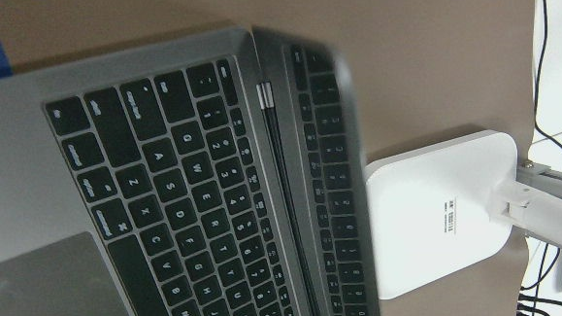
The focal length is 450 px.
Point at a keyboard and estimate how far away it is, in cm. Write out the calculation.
Pixel: (158, 148)
Opposite edges: (119, 277), (272, 230)
Size in pixels = √((272 − 119)² + (277 − 230)²) = 160 px
Physical size ≈ 10.1 cm
Distance from the camera = focal length × physical size ÷ size in pixels = 450 × 10.1 ÷ 160 = 28.4 cm
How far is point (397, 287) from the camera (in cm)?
38.3
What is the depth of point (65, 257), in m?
0.25
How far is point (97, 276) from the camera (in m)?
0.27
